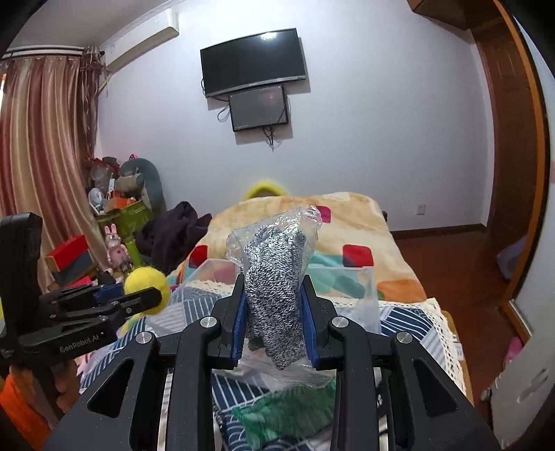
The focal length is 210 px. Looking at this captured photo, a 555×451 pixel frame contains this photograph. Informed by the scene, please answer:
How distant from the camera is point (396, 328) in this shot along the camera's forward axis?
228 millimetres

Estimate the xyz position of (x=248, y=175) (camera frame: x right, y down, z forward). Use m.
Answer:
(-0.171, -0.410, 1.557)

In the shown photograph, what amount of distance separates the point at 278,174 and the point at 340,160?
18.41 inches

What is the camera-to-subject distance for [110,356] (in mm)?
214

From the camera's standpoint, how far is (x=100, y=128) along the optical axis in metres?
1.505

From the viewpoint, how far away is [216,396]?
0.600 ft

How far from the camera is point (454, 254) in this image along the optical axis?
120.5 centimetres

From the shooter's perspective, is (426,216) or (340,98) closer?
(340,98)

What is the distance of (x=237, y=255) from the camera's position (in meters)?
0.116

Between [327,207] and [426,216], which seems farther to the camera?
[426,216]

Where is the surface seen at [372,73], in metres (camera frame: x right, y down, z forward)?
(0.716, -1.117, 1.091)

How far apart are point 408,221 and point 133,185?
2289 mm

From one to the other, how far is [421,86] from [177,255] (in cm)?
192.4

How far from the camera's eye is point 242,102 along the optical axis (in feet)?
4.154

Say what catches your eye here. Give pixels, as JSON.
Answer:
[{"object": "box", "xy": [367, 295]}]

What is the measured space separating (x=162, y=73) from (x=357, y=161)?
174.2 centimetres

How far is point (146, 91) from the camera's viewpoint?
4.384ft

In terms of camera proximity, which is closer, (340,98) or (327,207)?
(327,207)
